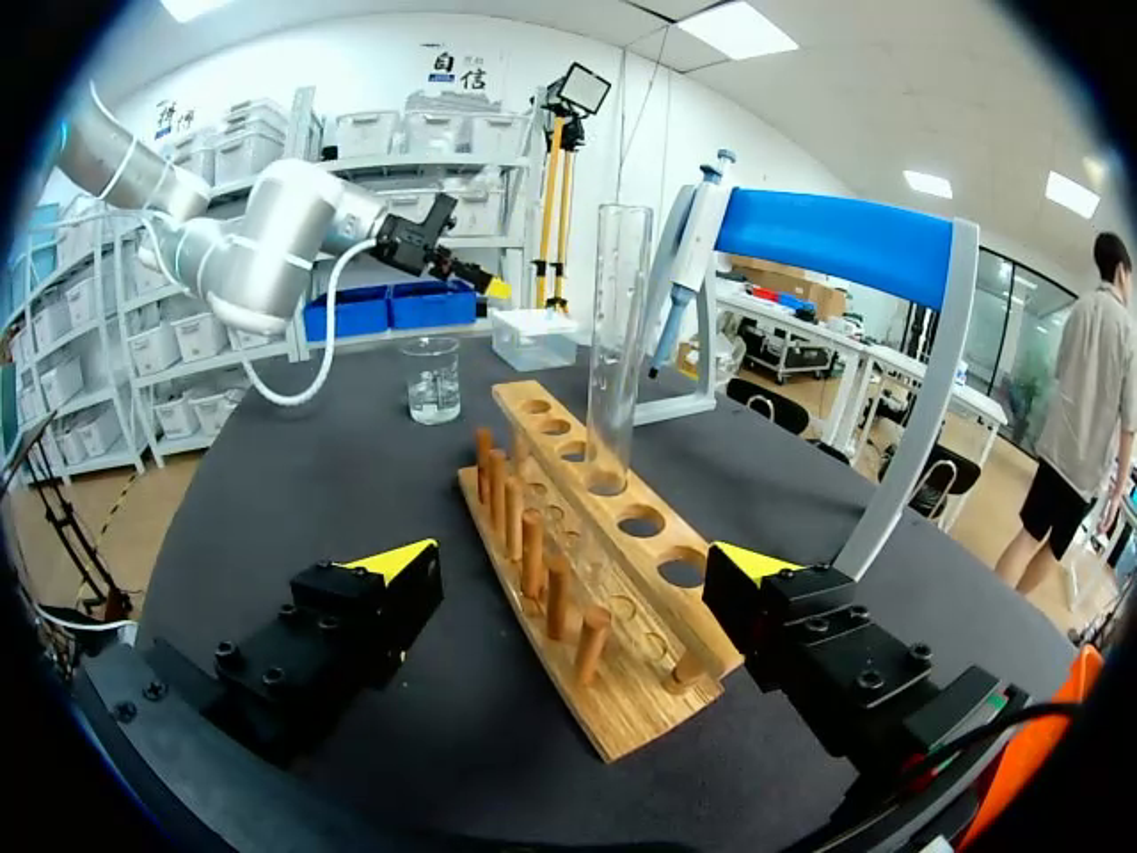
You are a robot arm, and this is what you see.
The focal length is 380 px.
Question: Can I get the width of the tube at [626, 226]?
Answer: 2.0cm.

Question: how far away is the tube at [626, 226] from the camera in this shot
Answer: 11.8cm.

